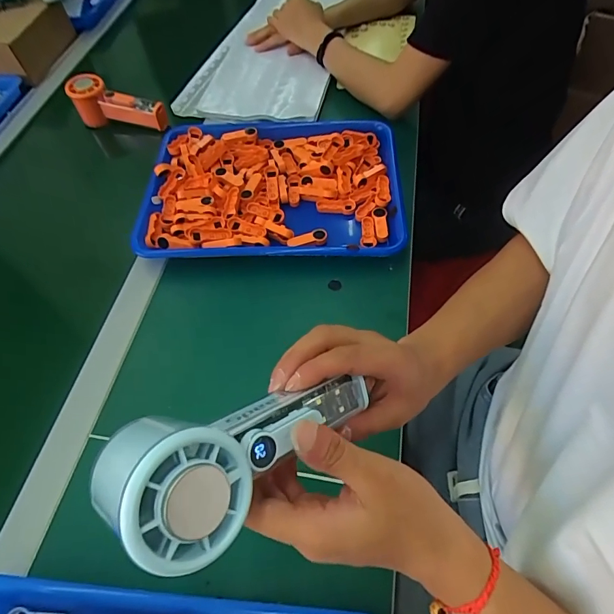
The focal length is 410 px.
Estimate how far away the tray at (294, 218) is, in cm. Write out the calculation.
Opposite edges: (144, 192), (402, 189)
Actual size ≈ 34.3 cm
Size in the image = √((402 − 144)² + (192 − 189)²) = 258 px
Distance = focal length × actual size ÷ size in the image = 410 × 34.3 ÷ 258 = 54.5 cm
